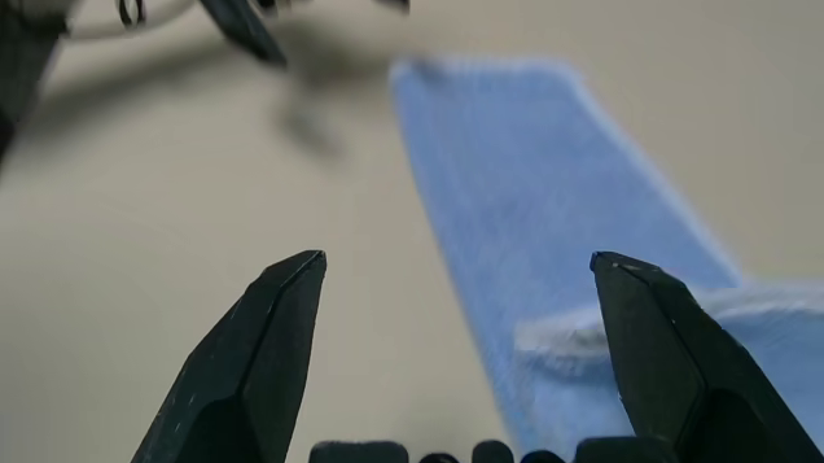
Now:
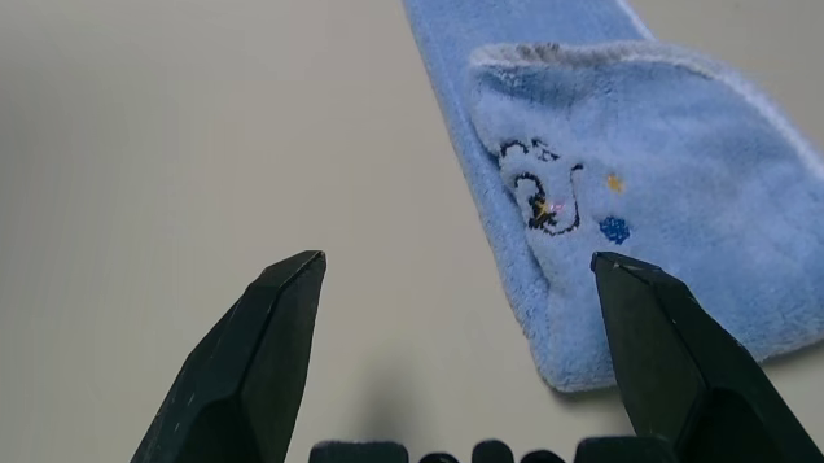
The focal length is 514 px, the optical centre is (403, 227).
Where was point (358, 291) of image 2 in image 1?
out of view
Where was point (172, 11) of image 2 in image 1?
[172, 241]
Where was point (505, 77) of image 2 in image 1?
[561, 366]
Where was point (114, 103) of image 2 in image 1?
[107, 386]
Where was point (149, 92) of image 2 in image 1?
[147, 368]
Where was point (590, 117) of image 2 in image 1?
hidden
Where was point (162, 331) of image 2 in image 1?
out of view
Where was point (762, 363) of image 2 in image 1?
out of view
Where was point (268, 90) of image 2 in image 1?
hidden
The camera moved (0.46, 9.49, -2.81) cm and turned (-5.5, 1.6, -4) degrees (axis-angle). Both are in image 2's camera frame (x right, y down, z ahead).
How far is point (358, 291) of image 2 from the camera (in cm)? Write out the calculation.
Same point in image 1: out of view, so can't triangulate
Estimated depth ~ 18.0 cm
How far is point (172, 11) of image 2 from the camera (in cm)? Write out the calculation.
Same point in image 1: (172, 241)
Lens distortion: small
With the camera's turn undone = (172, 241) rotated by (5.5, -1.6, 4) degrees = (155, 175)
Parallax in y = 175 - 11 = 164 px
Pixels from centre = 175 - 227 = -52 px
Depth = (focal length * move down - pixels from centre * move ahead) / parallax = (514 * 9.49 - (-52) * (-2.81)) / 164 = (4877.86 - 146.12) / 164 = 4731.74 / 164 = 28.9 cm
